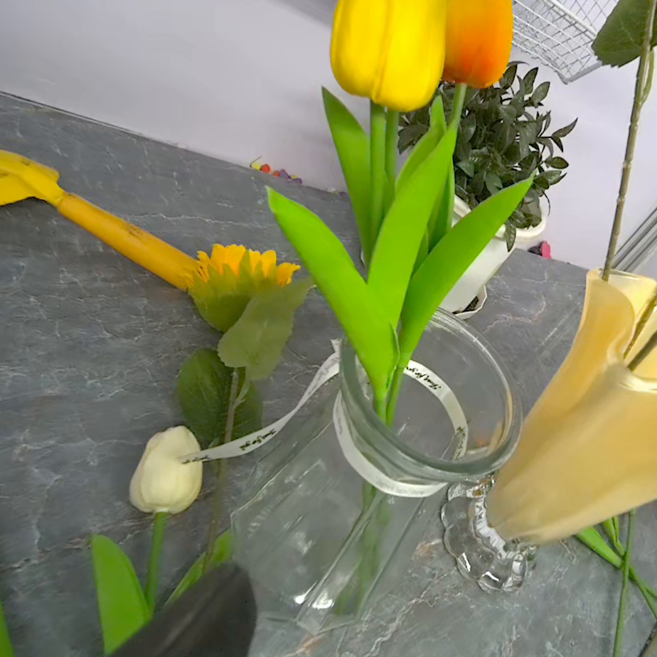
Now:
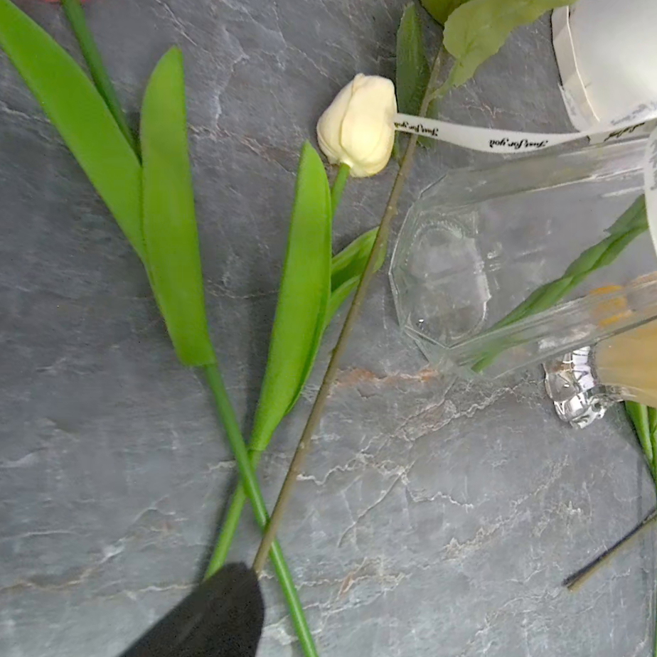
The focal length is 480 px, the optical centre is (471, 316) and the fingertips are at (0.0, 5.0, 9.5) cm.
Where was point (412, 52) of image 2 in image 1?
[199, 390]
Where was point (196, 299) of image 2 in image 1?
out of view
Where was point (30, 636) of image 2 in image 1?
out of view
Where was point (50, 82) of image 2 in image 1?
out of view
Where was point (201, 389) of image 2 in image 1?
out of view
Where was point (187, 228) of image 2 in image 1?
out of view
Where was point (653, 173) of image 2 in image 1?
[339, 420]
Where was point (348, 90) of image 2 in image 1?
[144, 455]
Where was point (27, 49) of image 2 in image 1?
out of view
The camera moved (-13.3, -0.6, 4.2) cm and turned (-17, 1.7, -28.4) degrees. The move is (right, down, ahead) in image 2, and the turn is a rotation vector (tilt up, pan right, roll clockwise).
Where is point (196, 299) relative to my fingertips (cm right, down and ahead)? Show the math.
In image 1: out of view, so can't triangulate
Depth by eye ≈ 17.2 cm
Right of the camera = (x − centre x) × depth ÷ focal length = (196 − 471) × 17.2 ÷ 480 = -9.9 cm
Down from the camera = (y − centre y) × depth ÷ focal length = (299 − 316) × 17.2 ÷ 480 = -0.6 cm
From the fingertips = (right, down, depth) − fingertips = (-9.9, -0.6, 17.2) − (0.0, 5.0, 9.5) = (-9.9, -5.6, 7.7) cm
Between the fingers? no
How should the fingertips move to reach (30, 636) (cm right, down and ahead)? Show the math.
In image 1: out of view, so can't triangulate
Depth by eye ≈ 14.1 cm
Right of the camera ≈ -13.0 cm
Down from the camera ≈ 8.8 cm
From the fingertips = (right, down, depth) − fingertips = (-13.0, 8.8, 14.1) − (0.0, 5.0, 9.5) = (-13.0, 3.8, 4.6) cm
Between the fingers? no
